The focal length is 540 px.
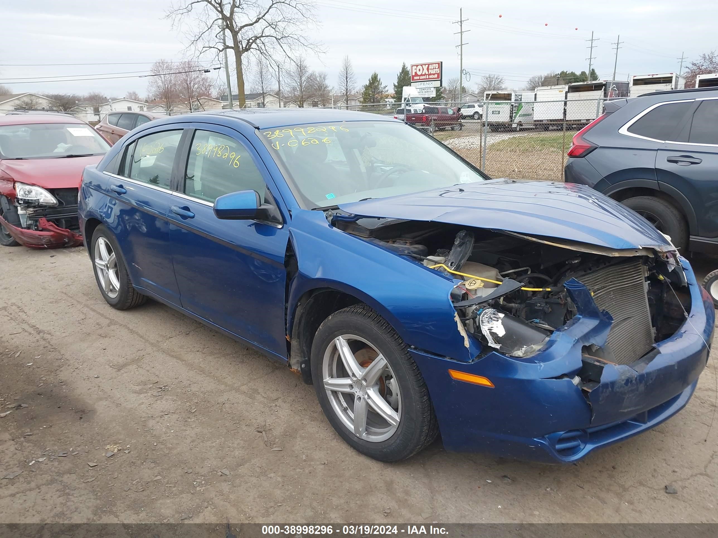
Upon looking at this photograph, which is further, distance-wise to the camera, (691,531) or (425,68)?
(425,68)

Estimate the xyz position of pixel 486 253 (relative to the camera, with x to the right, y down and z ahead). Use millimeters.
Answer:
(701, -85, 2977)

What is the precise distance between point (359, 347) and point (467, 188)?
50.5 inches

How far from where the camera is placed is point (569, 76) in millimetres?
73125

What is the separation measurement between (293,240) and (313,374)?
0.76 metres

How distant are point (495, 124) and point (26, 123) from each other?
12.5 meters

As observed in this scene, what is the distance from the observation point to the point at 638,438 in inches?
116

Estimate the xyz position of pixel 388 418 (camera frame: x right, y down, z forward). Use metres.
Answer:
(0.15, 0.74, 2.67)

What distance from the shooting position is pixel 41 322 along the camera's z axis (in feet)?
16.0

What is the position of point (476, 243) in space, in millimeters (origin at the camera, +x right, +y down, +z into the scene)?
(636, -139, 2918)

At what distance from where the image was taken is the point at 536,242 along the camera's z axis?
283cm

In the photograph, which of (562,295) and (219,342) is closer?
(562,295)

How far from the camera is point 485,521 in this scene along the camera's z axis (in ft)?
7.85

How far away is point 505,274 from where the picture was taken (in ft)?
9.30

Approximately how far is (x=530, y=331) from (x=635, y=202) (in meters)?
4.04

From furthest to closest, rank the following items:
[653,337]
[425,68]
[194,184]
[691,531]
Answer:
[425,68] > [194,184] > [653,337] > [691,531]

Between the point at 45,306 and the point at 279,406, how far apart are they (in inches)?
126

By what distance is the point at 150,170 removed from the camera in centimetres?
425

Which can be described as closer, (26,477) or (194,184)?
(26,477)

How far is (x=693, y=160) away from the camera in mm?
5184

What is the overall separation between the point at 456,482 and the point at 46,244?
6683 mm

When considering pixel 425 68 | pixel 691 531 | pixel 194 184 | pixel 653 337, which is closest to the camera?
pixel 691 531

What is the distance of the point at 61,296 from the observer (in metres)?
5.57
